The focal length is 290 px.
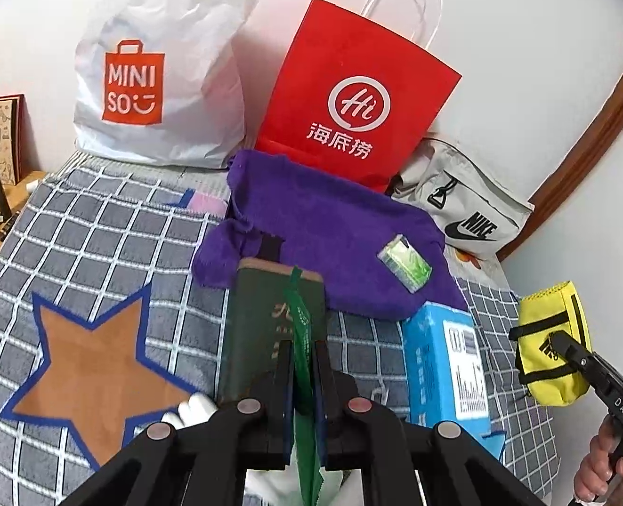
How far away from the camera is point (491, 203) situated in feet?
1.572

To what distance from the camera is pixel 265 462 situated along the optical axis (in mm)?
57

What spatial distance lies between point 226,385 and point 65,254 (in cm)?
22.4

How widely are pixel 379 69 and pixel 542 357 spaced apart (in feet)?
1.230

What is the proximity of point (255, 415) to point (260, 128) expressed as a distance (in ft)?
1.316

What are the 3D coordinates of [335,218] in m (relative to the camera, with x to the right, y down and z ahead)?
(0.035, -0.051, 0.424)

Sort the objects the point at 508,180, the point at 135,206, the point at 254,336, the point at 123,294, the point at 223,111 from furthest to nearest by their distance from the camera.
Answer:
the point at 508,180, the point at 223,111, the point at 135,206, the point at 123,294, the point at 254,336

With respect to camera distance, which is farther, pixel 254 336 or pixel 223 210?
pixel 223 210

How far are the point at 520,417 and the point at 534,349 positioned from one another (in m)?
0.277

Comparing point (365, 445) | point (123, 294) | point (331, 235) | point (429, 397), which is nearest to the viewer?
point (365, 445)

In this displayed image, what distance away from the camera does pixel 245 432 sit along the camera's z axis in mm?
62

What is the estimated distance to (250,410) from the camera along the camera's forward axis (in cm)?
6.7

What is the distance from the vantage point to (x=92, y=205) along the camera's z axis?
10.44 inches

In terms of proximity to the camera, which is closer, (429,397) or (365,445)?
(365,445)

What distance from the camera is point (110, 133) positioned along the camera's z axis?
0.918ft

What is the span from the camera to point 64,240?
0.227 m

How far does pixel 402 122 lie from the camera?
1.234ft

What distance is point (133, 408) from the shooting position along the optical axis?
0.174 m

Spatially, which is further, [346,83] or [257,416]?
[346,83]

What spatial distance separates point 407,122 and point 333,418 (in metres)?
0.411

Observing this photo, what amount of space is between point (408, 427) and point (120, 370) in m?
0.227

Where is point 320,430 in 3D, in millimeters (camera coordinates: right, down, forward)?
(3, 46, 65)

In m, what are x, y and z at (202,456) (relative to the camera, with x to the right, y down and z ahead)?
(-0.024, 0.045, 0.049)
